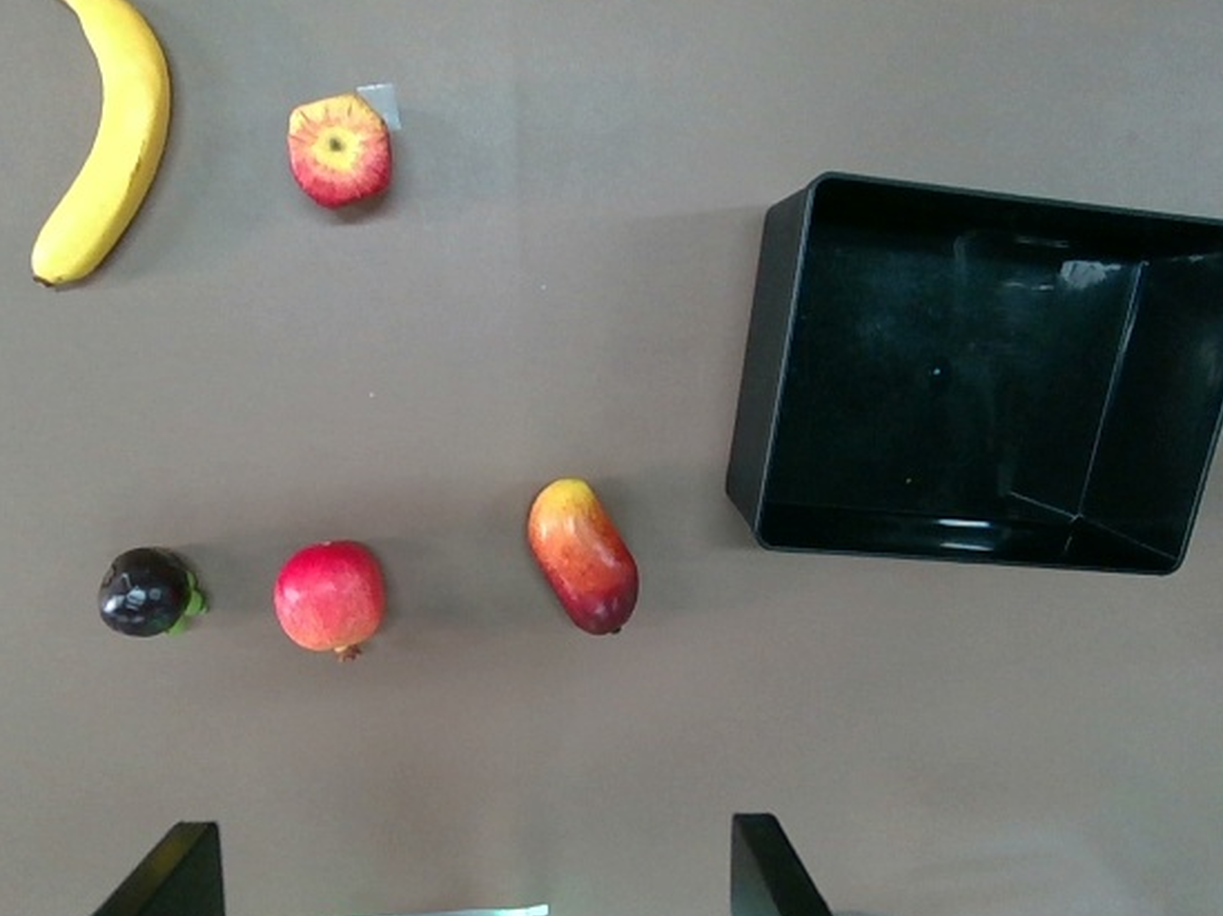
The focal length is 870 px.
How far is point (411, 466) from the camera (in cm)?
64.1
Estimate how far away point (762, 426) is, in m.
0.578
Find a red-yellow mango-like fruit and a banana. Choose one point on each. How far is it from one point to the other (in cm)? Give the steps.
Red-yellow mango-like fruit: pixel (586, 562), depth ≈ 61.9 cm
Banana: pixel (112, 183), depth ≈ 54.2 cm
Gap in the image plane ≈ 39.0 cm
Depth gap = 61.9 − 54.2 = 7.7 cm
Total distance = √(gap in the image plane² + depth gap²) = √(39.0² + 7.7²) = 39.8 cm
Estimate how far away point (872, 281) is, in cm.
63.6
